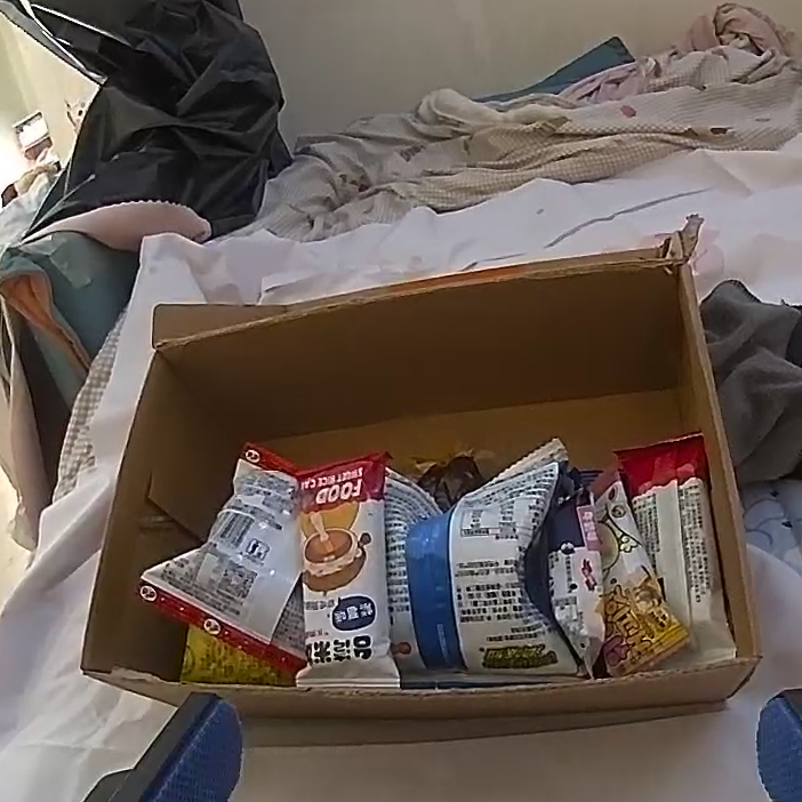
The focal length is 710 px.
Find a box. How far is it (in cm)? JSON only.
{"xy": [586, 352], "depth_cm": 35.3}
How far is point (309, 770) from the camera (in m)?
0.305
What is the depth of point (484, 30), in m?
1.436
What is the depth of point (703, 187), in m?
0.776
